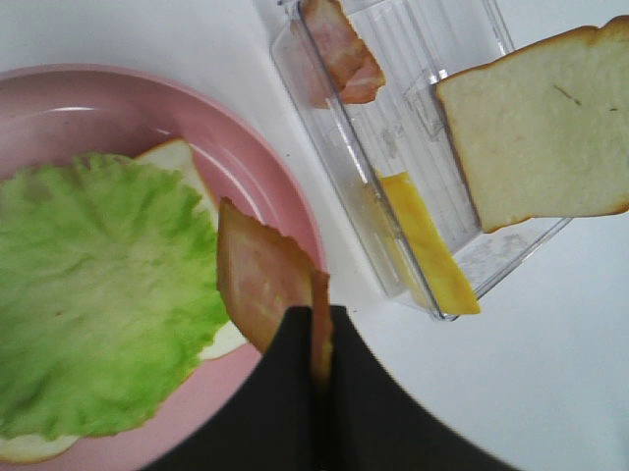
Give me the depth of point (x=62, y=54).
(A) 23.5cm (B) 12.5cm (C) 44.1cm
Answer:
(A) 23.5cm
Which lies at the greater depth: point (x=392, y=227) or point (x=392, y=307)?
(A) point (x=392, y=307) (B) point (x=392, y=227)
Answer:
(A) point (x=392, y=307)
Give the depth of point (x=340, y=201) relative to the camera.
(A) 14.8cm (B) 29.5cm
Answer:
(B) 29.5cm
Distance of point (x=473, y=206) from the lens?
(A) 72.6cm (B) 34.0cm (C) 15.9cm (D) 155.1cm
Answer:
(B) 34.0cm
What's the depth of point (x=320, y=140) in this frame?
(A) 28.8cm (B) 16.6cm (C) 9.6cm (D) 5.6cm
Answer:
(A) 28.8cm
Judging from the image, how far is point (x=473, y=206) from point (x=392, y=307)?
(A) 9.4cm (B) 6.6cm (C) 13.6cm (D) 19.5cm
Answer:
(A) 9.4cm
